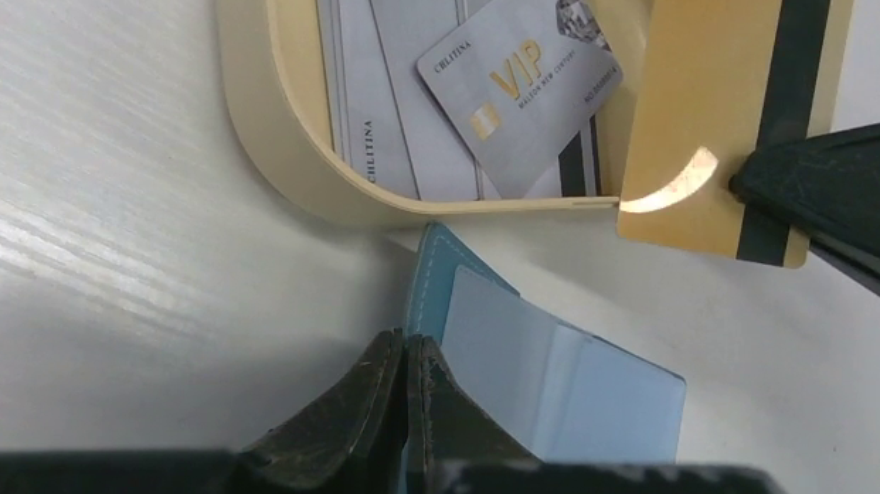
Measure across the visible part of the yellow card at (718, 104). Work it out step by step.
Real span ≈ 5.3 cm
Edges: (639, 91), (829, 123)
Span in pixels = √((829 - 639)² + (123 - 91)²) = 193 px
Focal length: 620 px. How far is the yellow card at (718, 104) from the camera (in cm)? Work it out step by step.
Distance from the camera = focal length × real span / span in pixels = 620 × 5.3 / 193 = 17.0 cm
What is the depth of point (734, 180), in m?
0.170
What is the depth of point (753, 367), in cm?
29.9
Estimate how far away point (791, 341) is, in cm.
32.3
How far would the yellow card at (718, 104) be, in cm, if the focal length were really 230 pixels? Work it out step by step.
Distance from the camera = focal length × real span / span in pixels = 230 × 5.3 / 193 = 6.3 cm
